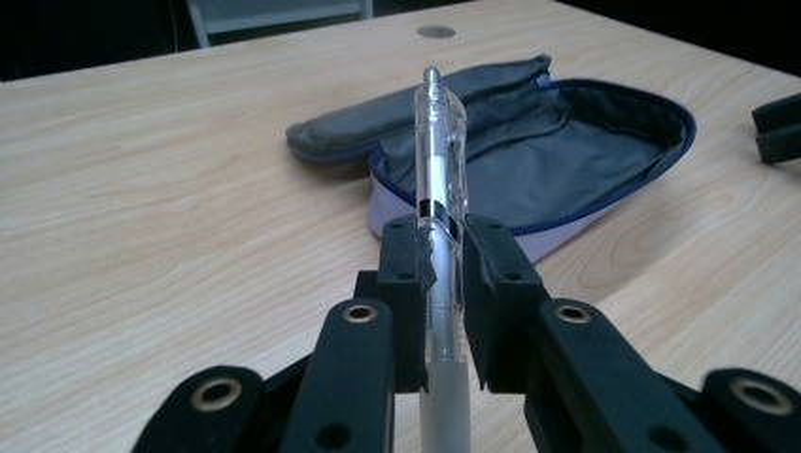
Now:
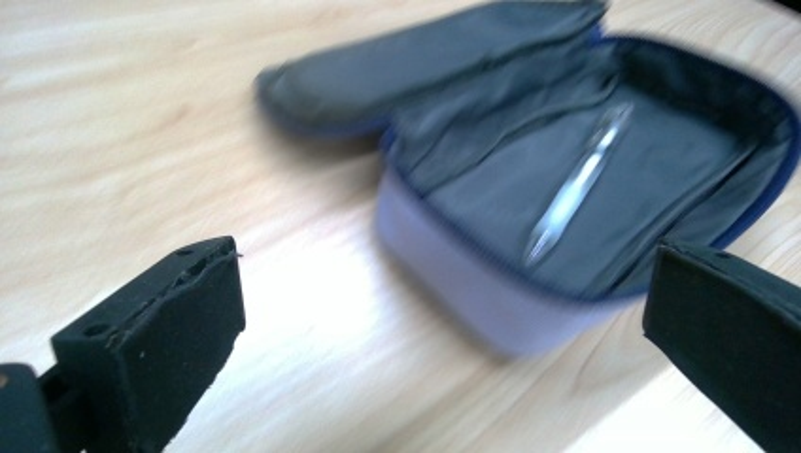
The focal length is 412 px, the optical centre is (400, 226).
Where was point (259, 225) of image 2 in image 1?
[289, 223]
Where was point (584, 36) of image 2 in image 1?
[532, 83]
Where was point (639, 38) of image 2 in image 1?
[576, 81]
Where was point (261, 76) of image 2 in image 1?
[289, 130]
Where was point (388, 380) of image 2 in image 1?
hidden
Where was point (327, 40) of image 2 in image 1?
[341, 106]
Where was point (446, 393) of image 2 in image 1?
hidden
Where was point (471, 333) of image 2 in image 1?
hidden
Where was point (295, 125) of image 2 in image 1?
[313, 155]
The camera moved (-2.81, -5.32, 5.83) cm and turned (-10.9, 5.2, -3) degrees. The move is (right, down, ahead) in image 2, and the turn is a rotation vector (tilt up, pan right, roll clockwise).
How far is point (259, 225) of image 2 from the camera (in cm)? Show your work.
Match in image 1: (289, 223)
Lens distortion: small
Without the rotation = (289, 223) rotated by (10.9, -5.2, 3) degrees = (247, 135)
Disparity in y = 135 - 225 = -90 px
Pixels from centre = 135 - 226 = -91 px
Depth = (focal length × move down - pixels from centre × move ahead) / disparity = (412 × (-5.32) - (-91) × 5.83) / (-90) = (-2191.84 - (-530.53)) / (-90) = -1661.31 / (-90) = 18.5 cm
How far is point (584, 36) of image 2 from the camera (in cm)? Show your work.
Match in image 1: (532, 83)
Lens distortion: small
Without the rotation = (532, 83) rotated by (10.9, -5.2, 3) degrees = (511, 0)
Disparity in x = 511 - 584 = -73 px
Pixels from centre = 511 - 400 = 111 px
Depth = (focal length × move right - pixels from centre × move ahead) / disparity = (412 × (-2.81) - 111 × 5.83) / (-73) = (-1157.72 - 647.13) / (-73) = -1804.85 / (-73) = 24.7 cm
